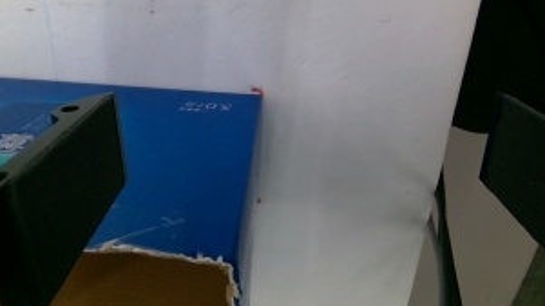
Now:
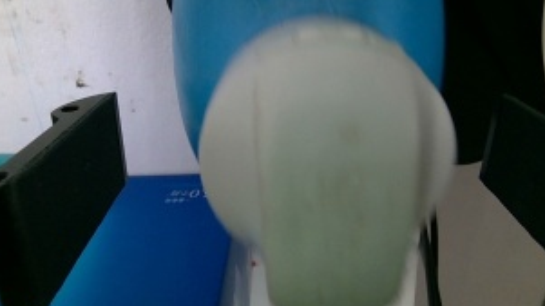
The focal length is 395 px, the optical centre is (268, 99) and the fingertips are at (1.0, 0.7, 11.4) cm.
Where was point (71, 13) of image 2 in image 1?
out of view
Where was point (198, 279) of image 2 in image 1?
[220, 175]
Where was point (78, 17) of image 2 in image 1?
out of view
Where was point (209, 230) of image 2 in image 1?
[229, 137]
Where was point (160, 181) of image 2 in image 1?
[173, 94]
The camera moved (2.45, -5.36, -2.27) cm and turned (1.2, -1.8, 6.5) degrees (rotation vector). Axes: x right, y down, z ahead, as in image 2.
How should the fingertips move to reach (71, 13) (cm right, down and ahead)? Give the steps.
In image 1: out of view, so can't triangulate
Depth by eye ≈ 27.3 cm
Right of the camera = (x − centre x) × depth / focal length = (71 − 268) × 27.3 / 395 = -13.6 cm
Down from the camera = (y − centre y) × depth / focal length = (13 − 99) × 27.3 / 395 = -5.9 cm
Offset = (right, down, depth) − fingertips = (-13.6, -5.9, 27.3) − (1.0, 0.7, 11.4) = (-14.6, -6.6, 15.9) cm
Between the fingers? no
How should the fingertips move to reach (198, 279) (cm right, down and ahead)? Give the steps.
In image 1: (220, 175)
Lens distortion: small
Corrected for the turn = (220, 175) rotated by (-1.2, 1.8, -6.5) degrees = (242, 188)
Shift in y = 188 − 279 = -91 px
Pixels from centre = 188 − 99 = 89 px
Depth = (focal length × move down − pixels from centre × move ahead) / shift = (395 × (-5.36) − 89 × (-2.27)) / (-91) = (-2117.2 − (-202.03)) / (-91) = -1915.17 / (-91) = 21.0 cm
Right of the camera = (x − centre x) × depth / focal length = (198 − 268) × 21.0 / 395 = -3.7 cm
Down from the camera = (y − centre y) × depth / focal length = (279 − 99) × 21.0 / 395 = 9.6 cm
Offset = (right, down, depth) − fingertips = (-3.7, 9.6, 21.0) − (1.0, 0.7, 11.4) = (-4.7, 8.9, 9.6) cm
Between the fingers? no
